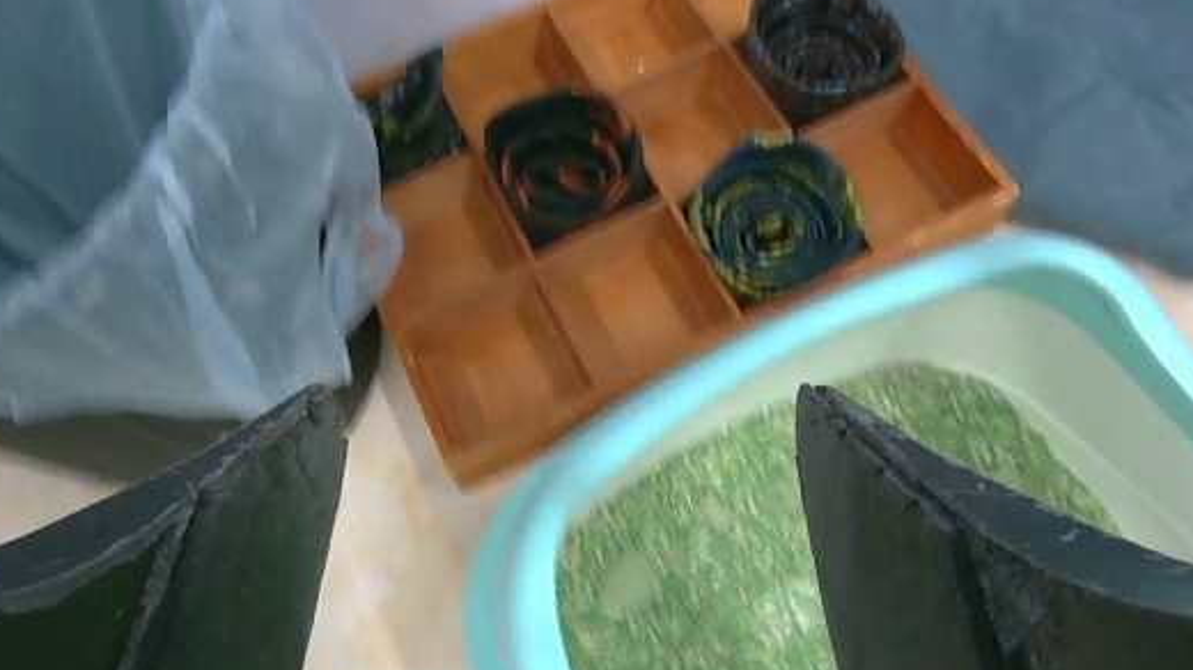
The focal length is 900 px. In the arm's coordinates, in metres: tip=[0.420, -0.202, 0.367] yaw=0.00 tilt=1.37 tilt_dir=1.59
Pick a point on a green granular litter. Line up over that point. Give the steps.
Green granular litter: at (687, 586)
Going straight down, the gripper lands at: (653, 658)
Gap right in the picture ≈ 0.018 m
Gap up in the picture ≈ 0.033 m
Picture right, in the arm's axes = (cos(yaw), sin(yaw)) = (cos(0.00), sin(0.00)) = (1.000, 0.000)
Picture up, in the arm's axes = (-sin(yaw), cos(yaw)) = (0.000, 1.000)
Move = gap right × picture right + gap up × picture up = 0.018 × (1.000, 0.000) + 0.033 × (0.000, 1.000) = (0.018, 0.033) m
Target = tip + move = (0.420, -0.202) + (0.018, 0.033) = (0.438, -0.169) m
Length of the move = √(0.018² + 0.033²) = 0.038 m
Lined up before moving (within 0.02 m)? 0.038 ≥ 0.02, so no
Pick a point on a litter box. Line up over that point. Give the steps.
Litter box: at (1178, 471)
Going straight down, the gripper lands at: (653, 658)
Gap right in the picture ≈ 0.239 m
Gap up in the picture ≈ 0.067 m
Picture right, in the arm's axes = (cos(yaw), sin(yaw)) = (cos(0.00), sin(0.00)) = (1.000, 0.000)
Picture up, in the arm's axes = (-sin(yaw), cos(yaw)) = (0.000, 1.000)
Move = gap right × picture right + gap up × picture up = 0.239 × (1.000, 0.000) + 0.067 × (0.000, 1.000) = (0.239, 0.067) m
Target = tip + move = (0.420, -0.202) + (0.239, 0.067) = (0.659, -0.135) m
Length of the move = √(0.239² + 0.067²) = 0.248 m
Lined up before moving (within 0.02 m)? 0.248 ≥ 0.02, so no
